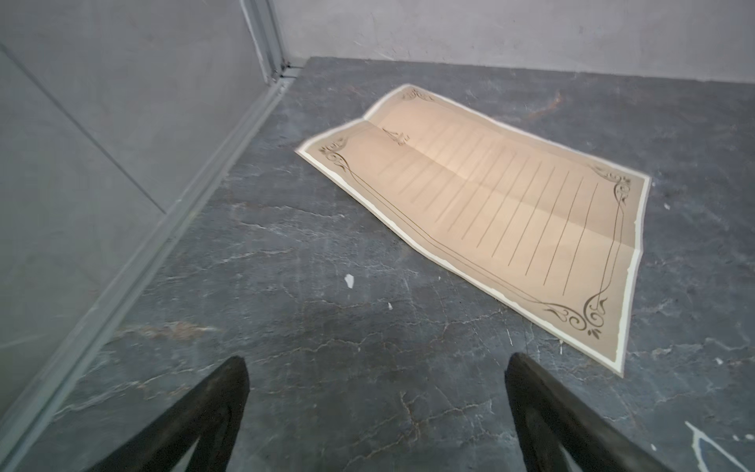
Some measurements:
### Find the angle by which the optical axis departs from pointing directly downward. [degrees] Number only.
34

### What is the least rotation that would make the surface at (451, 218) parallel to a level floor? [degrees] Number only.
7

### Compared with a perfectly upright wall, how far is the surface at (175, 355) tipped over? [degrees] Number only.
90

